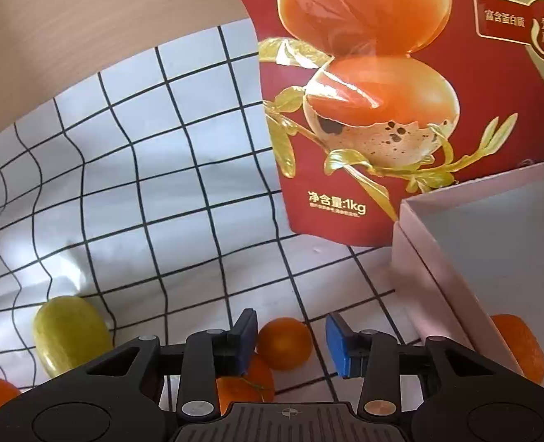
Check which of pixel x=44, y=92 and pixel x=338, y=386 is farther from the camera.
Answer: pixel x=44, y=92
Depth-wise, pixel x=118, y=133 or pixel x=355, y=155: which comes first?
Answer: pixel x=355, y=155
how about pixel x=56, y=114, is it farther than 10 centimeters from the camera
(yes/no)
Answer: yes
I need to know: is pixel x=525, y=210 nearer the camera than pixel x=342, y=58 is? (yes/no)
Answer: no
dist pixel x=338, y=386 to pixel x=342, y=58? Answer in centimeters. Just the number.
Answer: 17.2
